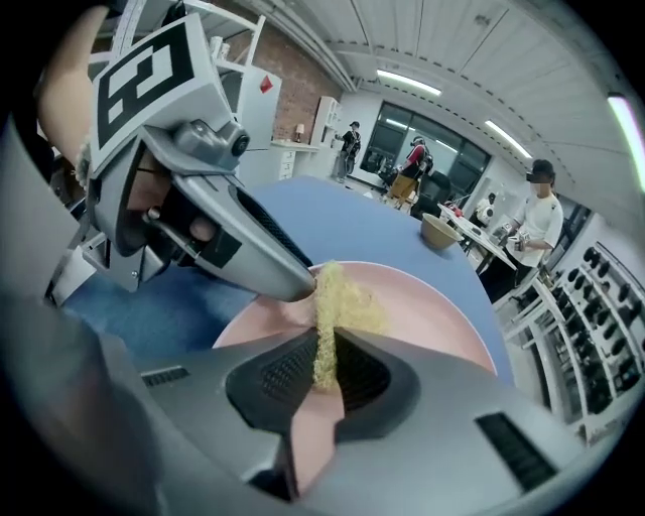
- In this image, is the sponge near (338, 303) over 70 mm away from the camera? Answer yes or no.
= yes
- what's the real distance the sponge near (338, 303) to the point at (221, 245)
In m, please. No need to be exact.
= 0.09
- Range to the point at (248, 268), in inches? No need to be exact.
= 3
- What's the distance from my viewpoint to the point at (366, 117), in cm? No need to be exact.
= 332
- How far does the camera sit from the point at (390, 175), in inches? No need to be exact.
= 151
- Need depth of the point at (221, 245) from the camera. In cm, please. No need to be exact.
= 7
